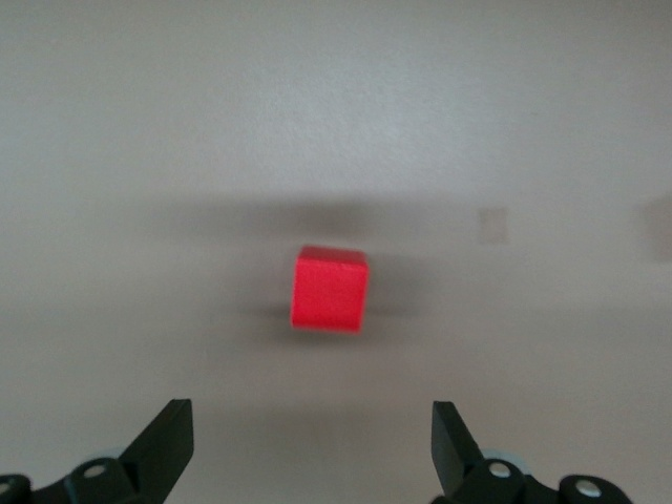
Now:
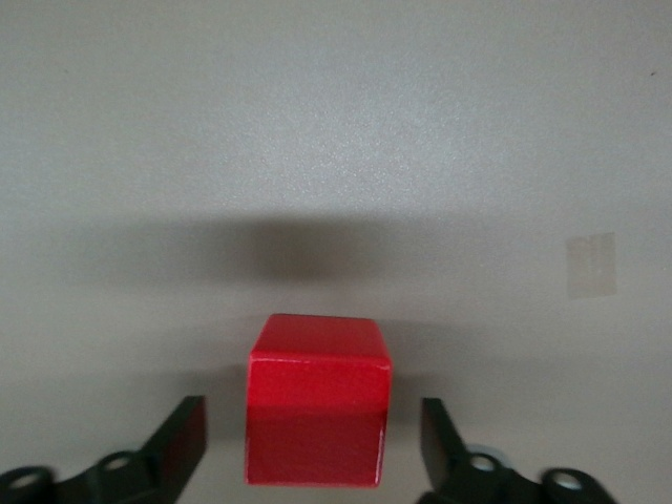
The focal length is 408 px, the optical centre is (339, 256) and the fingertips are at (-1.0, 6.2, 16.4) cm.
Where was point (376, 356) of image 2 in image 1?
[361, 264]
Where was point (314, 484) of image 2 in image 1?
[325, 328]
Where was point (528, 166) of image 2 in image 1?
[457, 165]
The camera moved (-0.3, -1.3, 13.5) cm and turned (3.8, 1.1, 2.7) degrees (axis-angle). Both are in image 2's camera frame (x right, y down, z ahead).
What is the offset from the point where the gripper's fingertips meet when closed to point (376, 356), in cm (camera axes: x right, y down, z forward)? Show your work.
In image 1: (361, 264)
Lens distortion: small
Corrected for the turn = (361, 264) rotated by (-3.8, -1.1, -2.7) degrees = (354, 290)
Parallax in y = 290 − 356 = -66 px
Pixels from centre = 290 − 256 = 34 px
Depth = (focal length × move down − pixels from centre × move ahead) / parallax = (408 × (-1.3) − 34 × 13.5) / (-66) = (-530.4 − 459) / (-66) = -989.4 / (-66) = 15.0 cm
Right of the camera = (x − centre x) × depth / focal length = (376 − 339) × 15.0 / 408 = 1.4 cm
Down from the camera = (y − centre y) × depth / focal length = (356 − 256) × 15.0 / 408 = 3.7 cm
From the fingertips = (right, down, depth) − fingertips = (1.4, 3.7, 15.0) − (-1.0, 6.2, 16.4) = (2.4, -2.5, -1.4) cm
Would the fingertips close on that exact spot? no
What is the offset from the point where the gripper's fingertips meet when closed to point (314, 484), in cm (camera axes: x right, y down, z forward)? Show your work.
In image 1: (325, 328)
Lens distortion: small
Corrected for the turn = (325, 328) rotated by (-3.8, -1.1, -2.7) degrees = (321, 357)
Parallax in y = 357 − 484 = -127 px
Pixels from centre = 357 − 256 = 101 px
Depth = (focal length × move down − pixels from centre × move ahead) / parallax = (408 × (-1.3) − 101 × 13.5) / (-127) = (-530.4 − 1363.5) / (-127) = -1893.9 / (-127) = 14.9 cm
Right of the camera = (x − centre x) × depth / focal length = (314 − 339) × 14.9 / 408 = -0.9 cm
Down from the camera = (y − centre y) × depth / focal length = (484 − 256) × 14.9 / 408 = 8.3 cm
From the fingertips = (right, down, depth) − fingertips = (-0.9, 8.3, 14.9) − (-1.0, 6.2, 16.4) = (0.1, 2.1, -1.5) cm
Would the fingertips close on that exact spot? no
